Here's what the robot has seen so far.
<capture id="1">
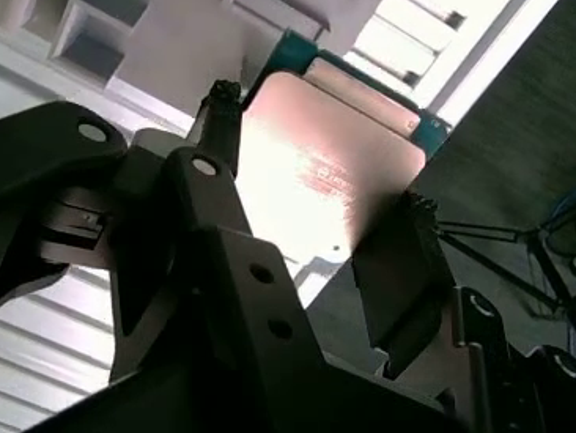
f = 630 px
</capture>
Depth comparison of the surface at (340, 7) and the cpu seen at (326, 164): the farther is the surface at (340, 7).
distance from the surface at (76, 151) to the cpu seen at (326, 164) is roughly 0.06 metres
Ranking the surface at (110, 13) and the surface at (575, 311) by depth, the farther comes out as the surface at (575, 311).
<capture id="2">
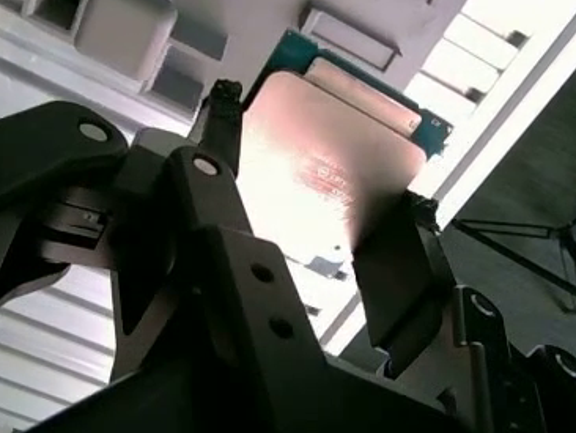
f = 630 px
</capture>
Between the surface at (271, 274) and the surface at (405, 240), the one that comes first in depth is the surface at (271, 274).
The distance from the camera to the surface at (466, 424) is 0.09 metres.
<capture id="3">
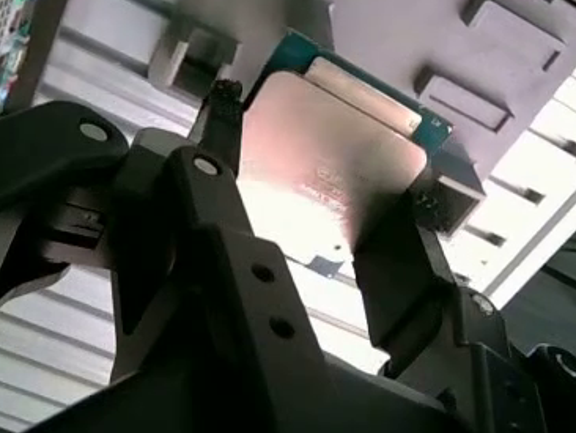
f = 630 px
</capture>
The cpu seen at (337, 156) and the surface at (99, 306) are 0.37 metres apart.
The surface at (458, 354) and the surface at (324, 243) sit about 0.06 metres from each other.
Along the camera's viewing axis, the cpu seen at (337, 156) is 0.15 metres out.
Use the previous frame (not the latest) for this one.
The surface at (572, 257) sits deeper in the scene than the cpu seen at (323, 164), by 1.12 metres.
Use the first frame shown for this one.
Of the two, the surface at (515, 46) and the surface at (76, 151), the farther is the surface at (515, 46).
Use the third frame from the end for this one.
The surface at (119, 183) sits 0.10 metres from the camera.
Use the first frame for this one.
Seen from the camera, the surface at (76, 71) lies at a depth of 0.32 metres.
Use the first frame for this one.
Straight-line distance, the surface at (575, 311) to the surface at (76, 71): 1.02 metres.
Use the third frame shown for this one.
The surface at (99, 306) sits 0.47 metres from the camera.
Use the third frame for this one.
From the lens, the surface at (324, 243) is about 0.16 metres away.
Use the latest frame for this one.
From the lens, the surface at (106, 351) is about 0.50 metres away.
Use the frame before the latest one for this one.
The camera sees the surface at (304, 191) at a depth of 0.15 metres.
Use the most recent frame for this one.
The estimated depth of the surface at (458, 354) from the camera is 0.10 metres.
